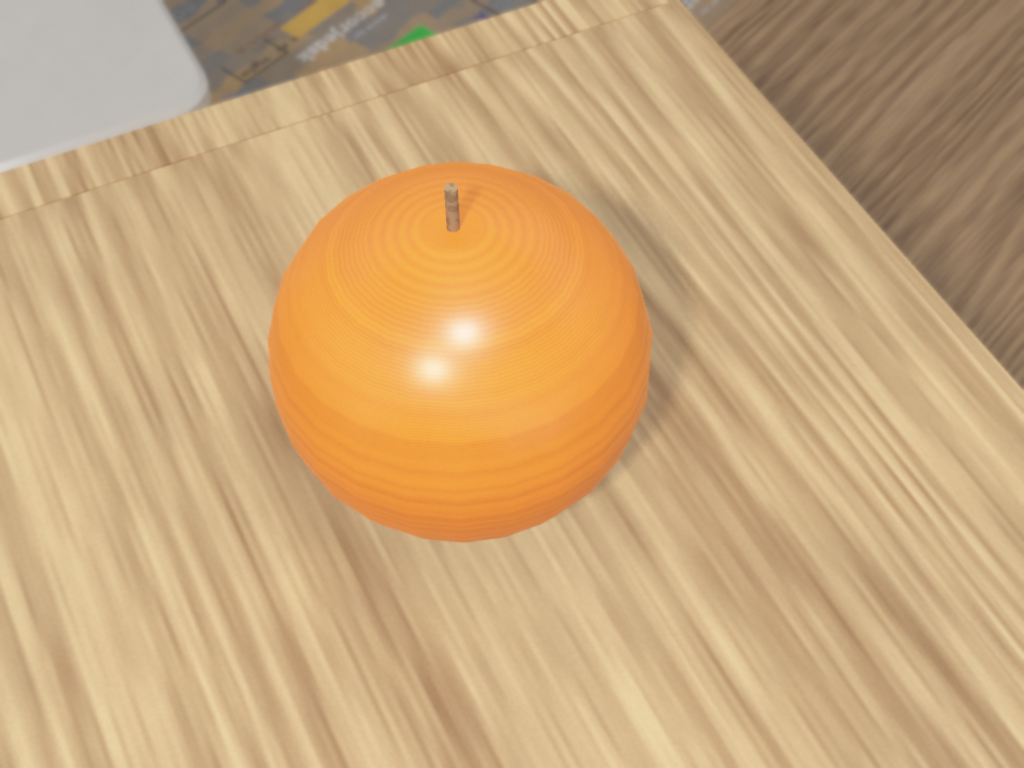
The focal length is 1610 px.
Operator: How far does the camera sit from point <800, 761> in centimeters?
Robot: About 30.5 centimeters
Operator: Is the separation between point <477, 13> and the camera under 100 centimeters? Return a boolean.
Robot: False
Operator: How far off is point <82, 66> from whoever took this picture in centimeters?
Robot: About 136.5 centimeters
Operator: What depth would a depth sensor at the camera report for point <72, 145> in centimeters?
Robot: About 130.7 centimeters
